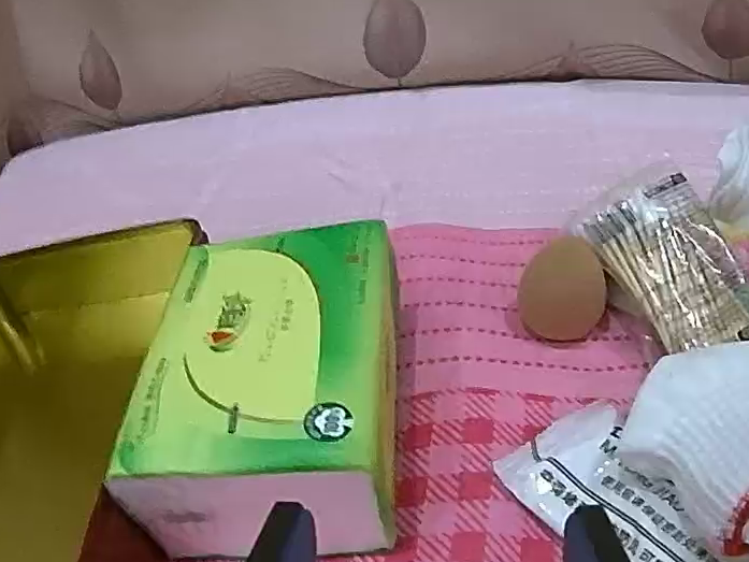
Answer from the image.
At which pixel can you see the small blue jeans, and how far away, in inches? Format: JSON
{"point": null, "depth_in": null}
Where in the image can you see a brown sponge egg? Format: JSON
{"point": [562, 293]}
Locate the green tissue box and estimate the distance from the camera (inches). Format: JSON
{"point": [267, 395], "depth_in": 8.3}
